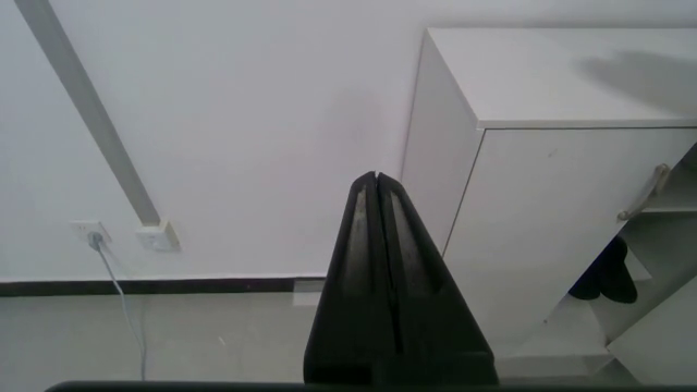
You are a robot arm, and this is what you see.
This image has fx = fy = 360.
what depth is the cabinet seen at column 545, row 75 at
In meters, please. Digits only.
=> 0.387
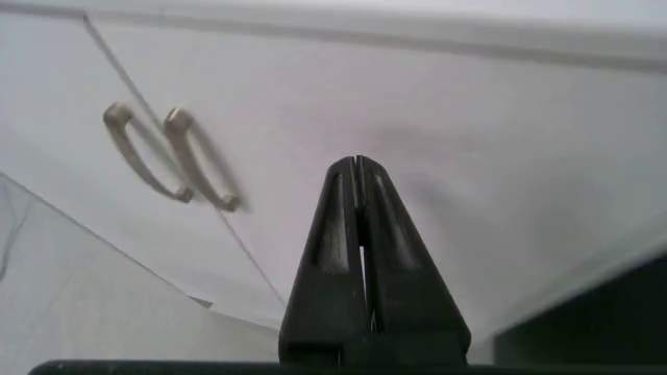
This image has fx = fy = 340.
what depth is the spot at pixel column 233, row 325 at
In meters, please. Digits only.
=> 0.836
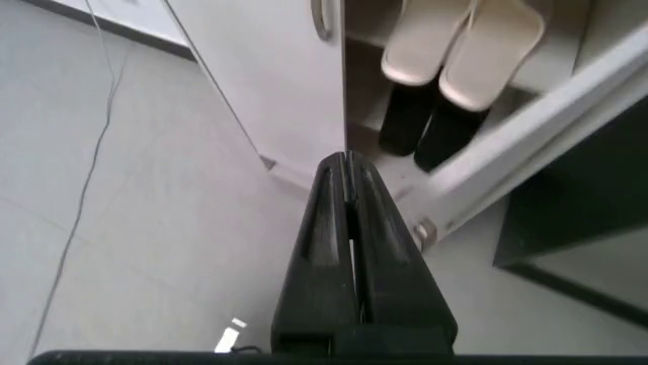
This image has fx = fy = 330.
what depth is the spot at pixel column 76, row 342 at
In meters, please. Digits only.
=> 0.884
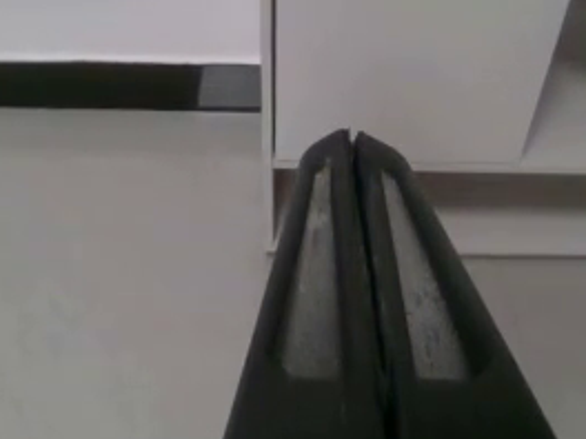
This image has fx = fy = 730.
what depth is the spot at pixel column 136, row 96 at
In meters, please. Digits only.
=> 0.934
